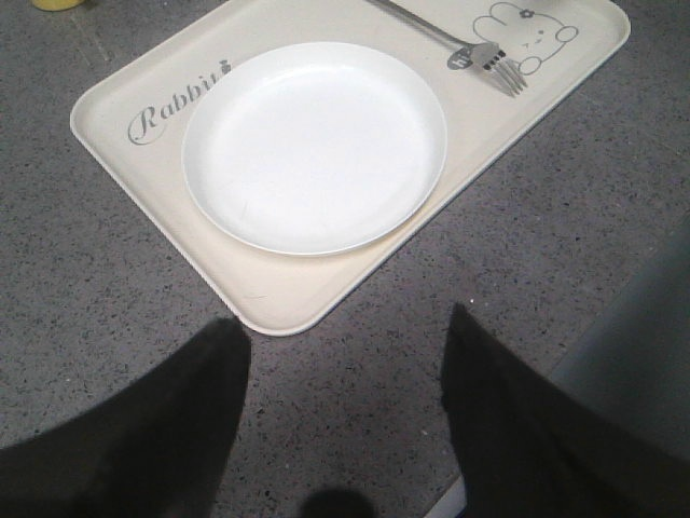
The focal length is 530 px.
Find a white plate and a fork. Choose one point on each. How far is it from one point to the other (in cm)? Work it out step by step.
White plate: pixel (315, 146), depth ≈ 38.5 cm
Fork: pixel (487, 54), depth ≈ 41.3 cm
Gap across the image ≈ 15.2 cm
Depth gap = 41.3 - 38.5 = 2.8 cm
Total distance = √(gap across the image² + depth gap²) = √(15.2² + 2.8²) = 15.5 cm
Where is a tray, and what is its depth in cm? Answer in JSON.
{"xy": [130, 119], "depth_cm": 41.2}
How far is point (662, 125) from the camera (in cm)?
37.8
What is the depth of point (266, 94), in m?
0.409
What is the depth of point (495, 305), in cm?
32.3
